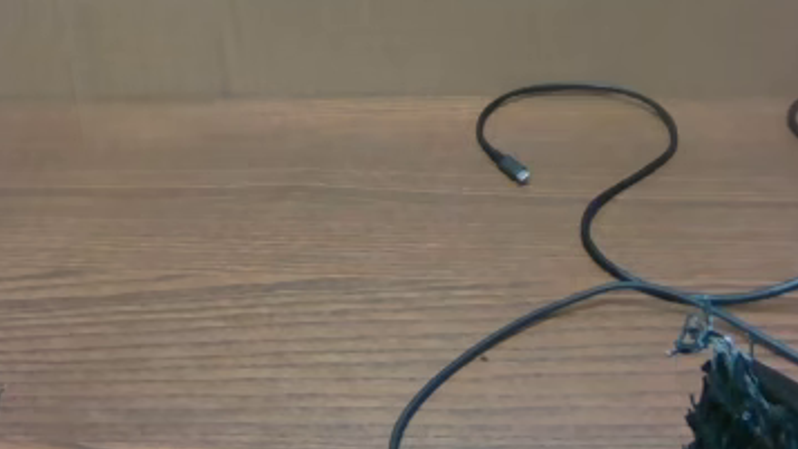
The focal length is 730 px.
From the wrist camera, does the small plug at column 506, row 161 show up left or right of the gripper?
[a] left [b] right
b
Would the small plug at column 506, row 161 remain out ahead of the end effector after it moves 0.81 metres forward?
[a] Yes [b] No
b
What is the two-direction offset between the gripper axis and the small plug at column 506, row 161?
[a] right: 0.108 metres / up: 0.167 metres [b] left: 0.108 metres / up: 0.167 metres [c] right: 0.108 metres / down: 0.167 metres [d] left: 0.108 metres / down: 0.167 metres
c
